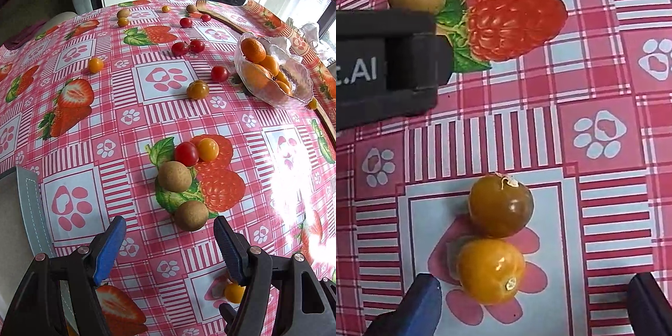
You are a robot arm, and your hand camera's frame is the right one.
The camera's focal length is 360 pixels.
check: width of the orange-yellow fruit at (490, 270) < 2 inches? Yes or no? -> yes
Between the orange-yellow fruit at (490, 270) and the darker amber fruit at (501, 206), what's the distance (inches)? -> roughly 0.9 inches
